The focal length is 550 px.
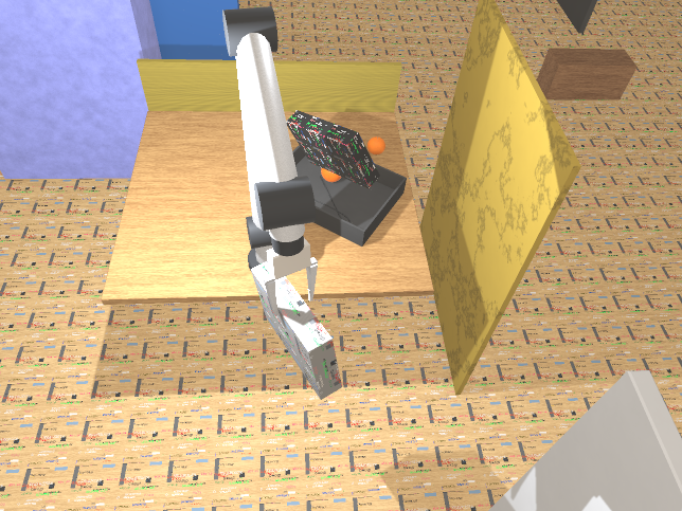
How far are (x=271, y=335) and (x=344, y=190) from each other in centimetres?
82.0

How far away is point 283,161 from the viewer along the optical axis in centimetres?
106.0

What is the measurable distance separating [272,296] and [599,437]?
0.760 meters

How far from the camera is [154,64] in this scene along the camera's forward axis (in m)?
2.043

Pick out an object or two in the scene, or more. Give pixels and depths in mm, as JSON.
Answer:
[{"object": "box", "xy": [301, 333], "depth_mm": 1179}]

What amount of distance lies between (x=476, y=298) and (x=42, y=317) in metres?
1.836

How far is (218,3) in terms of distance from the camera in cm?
255.2

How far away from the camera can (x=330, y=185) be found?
194.8 cm

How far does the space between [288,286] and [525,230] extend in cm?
73.2

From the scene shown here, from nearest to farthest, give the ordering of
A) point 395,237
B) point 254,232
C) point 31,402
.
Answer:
1. point 254,232
2. point 395,237
3. point 31,402

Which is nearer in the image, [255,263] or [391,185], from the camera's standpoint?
[255,263]

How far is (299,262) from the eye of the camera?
3.842 ft

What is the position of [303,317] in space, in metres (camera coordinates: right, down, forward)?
(-0.082, 0.136, 1.209)

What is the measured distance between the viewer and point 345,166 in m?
1.745

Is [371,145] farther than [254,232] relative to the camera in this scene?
Yes

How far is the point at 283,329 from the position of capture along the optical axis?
130.2 centimetres

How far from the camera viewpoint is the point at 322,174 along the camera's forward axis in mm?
1926

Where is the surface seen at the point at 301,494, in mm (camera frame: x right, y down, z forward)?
(-144, 865, 2026)
